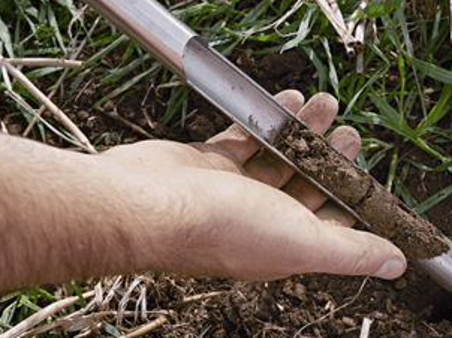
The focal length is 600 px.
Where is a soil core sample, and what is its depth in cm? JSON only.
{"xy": [361, 193], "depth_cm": 28.2}
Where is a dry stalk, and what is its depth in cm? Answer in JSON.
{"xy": [27, 85], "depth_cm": 32.5}
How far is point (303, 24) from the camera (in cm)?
31.7
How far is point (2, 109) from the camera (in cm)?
34.1
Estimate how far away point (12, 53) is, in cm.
34.0
